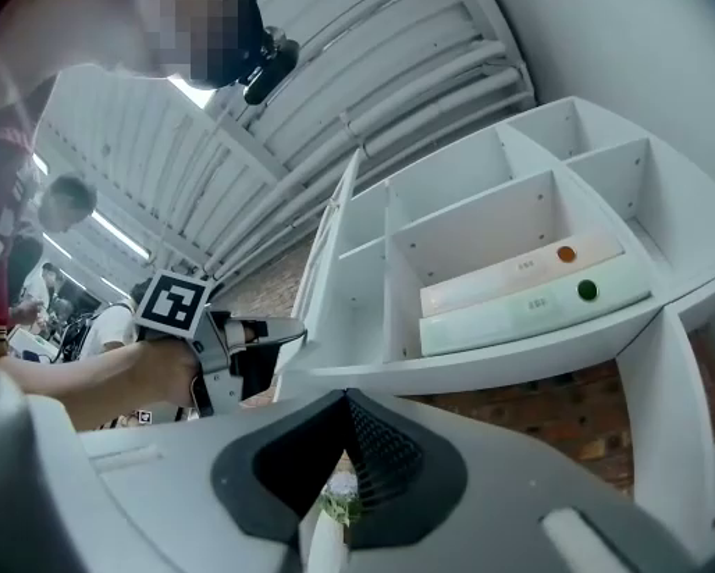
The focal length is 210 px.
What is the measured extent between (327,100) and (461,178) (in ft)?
4.01

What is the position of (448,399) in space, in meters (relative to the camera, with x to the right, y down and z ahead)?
(0.236, 0.291, 0.479)

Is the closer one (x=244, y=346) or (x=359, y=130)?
(x=244, y=346)

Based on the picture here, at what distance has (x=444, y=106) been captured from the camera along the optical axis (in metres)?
0.87

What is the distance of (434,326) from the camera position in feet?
0.99

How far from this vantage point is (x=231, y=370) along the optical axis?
0.691 feet

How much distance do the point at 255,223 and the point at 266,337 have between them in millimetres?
1715

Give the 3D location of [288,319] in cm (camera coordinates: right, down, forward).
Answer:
(-8.6, 4.1, 25.3)

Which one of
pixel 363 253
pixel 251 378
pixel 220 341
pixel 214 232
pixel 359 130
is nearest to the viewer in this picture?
pixel 220 341

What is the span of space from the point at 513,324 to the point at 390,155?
126.9 centimetres

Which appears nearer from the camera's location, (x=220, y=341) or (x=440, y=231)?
(x=220, y=341)

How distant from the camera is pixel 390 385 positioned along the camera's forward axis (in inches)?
16.22

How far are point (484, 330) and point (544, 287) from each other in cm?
9.7

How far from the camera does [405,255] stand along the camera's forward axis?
1.787 feet

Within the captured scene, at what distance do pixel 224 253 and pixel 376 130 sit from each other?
184.2cm

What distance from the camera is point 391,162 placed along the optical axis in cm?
118.9

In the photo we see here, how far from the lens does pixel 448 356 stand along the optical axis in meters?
0.27

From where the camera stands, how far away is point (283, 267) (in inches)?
66.82

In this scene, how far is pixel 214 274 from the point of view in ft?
7.52

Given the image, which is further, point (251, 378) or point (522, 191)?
point (522, 191)

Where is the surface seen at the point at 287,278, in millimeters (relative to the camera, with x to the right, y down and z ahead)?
(-521, -58, 1509)

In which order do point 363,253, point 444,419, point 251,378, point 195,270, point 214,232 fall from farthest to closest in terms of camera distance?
point 195,270 → point 214,232 → point 363,253 → point 251,378 → point 444,419

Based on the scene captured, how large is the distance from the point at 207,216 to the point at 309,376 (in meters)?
2.52
